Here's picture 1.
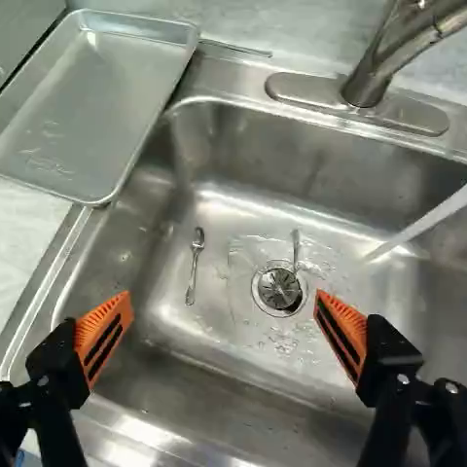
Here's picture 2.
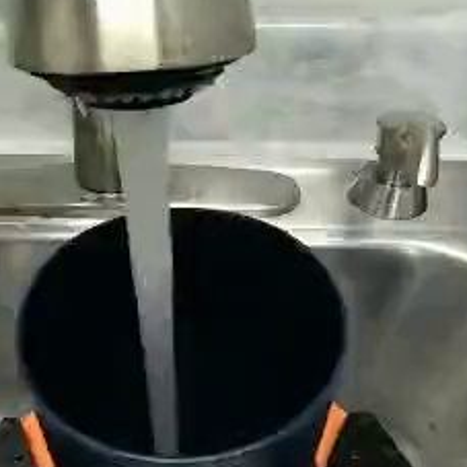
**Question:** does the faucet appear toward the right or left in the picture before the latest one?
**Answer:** right

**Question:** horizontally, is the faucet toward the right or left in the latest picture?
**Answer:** left

